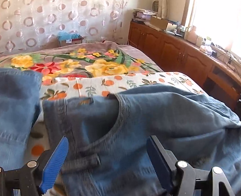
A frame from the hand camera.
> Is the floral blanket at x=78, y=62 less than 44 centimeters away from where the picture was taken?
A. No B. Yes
A
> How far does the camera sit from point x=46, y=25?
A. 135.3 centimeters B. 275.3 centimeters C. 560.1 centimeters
A
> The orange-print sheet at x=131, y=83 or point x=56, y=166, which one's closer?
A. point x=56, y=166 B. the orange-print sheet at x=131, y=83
A
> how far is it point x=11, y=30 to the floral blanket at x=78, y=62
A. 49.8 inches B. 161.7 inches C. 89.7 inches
A
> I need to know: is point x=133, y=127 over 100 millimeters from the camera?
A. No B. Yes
B
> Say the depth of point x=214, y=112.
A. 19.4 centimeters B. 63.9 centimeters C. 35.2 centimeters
A
